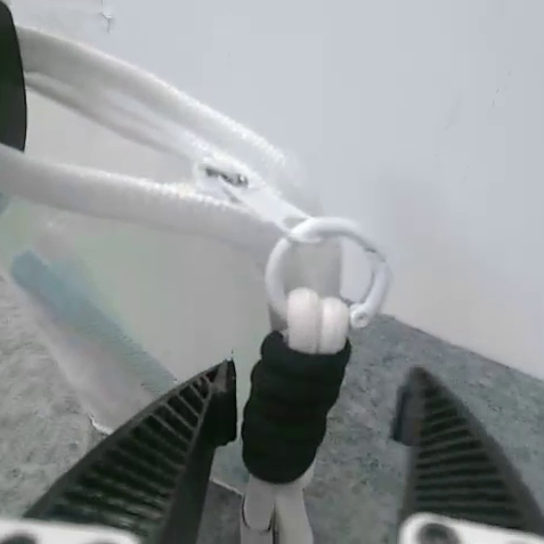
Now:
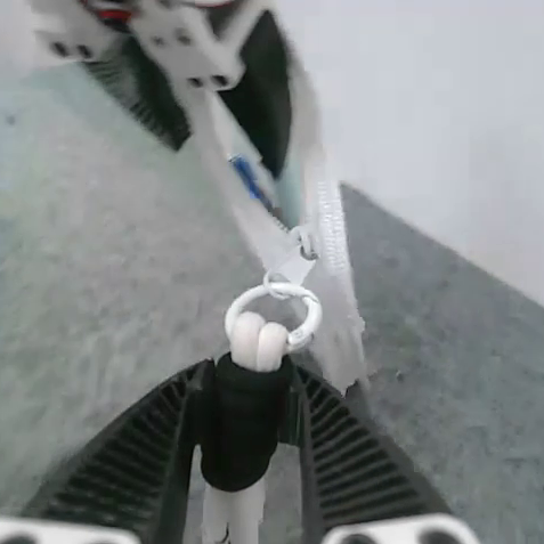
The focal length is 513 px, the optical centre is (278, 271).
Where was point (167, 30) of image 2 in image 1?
out of view
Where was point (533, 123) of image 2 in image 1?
[444, 169]
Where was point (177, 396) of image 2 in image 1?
on the gripper
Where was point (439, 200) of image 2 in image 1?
[368, 266]
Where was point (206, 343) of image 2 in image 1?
hidden
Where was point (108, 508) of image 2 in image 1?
on the gripper
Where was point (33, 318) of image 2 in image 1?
out of view
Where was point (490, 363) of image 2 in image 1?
hidden
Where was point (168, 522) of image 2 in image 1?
on the gripper
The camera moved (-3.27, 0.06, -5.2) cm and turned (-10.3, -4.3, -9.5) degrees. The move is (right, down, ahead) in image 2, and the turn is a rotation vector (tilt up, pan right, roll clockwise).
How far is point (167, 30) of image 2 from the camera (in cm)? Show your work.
Same point in image 1: out of view, so can't triangulate
Depth: about 15.1 cm
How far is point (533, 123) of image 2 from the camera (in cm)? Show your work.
Same point in image 1: (444, 169)
Lens distortion: small
Without the rotation = (444, 169) rotated by (10.3, 4.3, 9.5) degrees = (521, 100)
Parallax in y = 100 - 123 = -23 px
Pixels from centre = 100 - 271 = -171 px
Depth = (focal length * move down - pixels from centre * move ahead) / parallax = (513 * 0.06 - (-171) * (-5.2)) / (-23) = (30.78 - 889.2) / (-23) = -858.42 / (-23) = 37.3 cm
